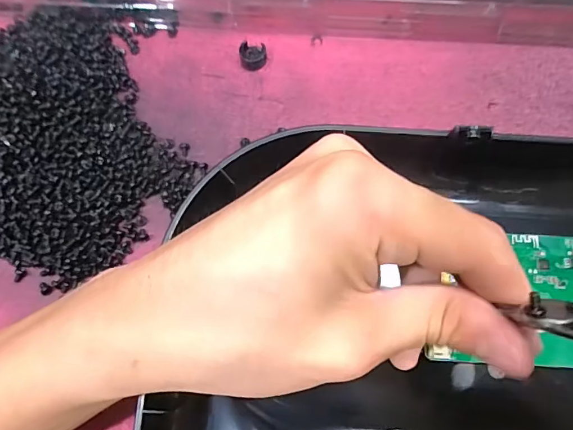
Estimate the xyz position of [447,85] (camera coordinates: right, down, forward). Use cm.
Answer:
(8.9, -7.1, 24.7)

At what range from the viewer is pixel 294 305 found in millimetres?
115

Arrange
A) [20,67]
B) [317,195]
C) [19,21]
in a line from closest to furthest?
[317,195] → [20,67] → [19,21]

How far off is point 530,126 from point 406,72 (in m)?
0.07

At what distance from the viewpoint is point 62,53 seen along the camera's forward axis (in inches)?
9.24

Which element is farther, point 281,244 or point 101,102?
point 101,102

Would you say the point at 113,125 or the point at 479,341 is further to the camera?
the point at 113,125

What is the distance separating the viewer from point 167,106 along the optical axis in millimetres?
242

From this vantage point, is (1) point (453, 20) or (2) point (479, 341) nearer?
(2) point (479, 341)

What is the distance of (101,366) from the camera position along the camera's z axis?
0.12m

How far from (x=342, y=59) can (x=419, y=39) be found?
4.6 cm

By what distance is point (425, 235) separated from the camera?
11.3 cm

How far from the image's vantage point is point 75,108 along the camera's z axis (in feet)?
0.74

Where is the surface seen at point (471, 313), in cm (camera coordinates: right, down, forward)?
(5.3, 2.8, 12.8)

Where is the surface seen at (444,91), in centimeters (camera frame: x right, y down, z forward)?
(8.7, -6.8, 24.6)

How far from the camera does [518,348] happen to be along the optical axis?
0.401 feet

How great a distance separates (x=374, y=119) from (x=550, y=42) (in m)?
0.12

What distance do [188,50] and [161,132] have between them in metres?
0.05

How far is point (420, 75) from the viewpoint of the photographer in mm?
249

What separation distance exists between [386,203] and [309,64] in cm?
16.2

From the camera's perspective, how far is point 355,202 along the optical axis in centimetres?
10.8

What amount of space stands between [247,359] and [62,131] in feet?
0.54

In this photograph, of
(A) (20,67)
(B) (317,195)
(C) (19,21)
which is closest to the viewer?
(B) (317,195)
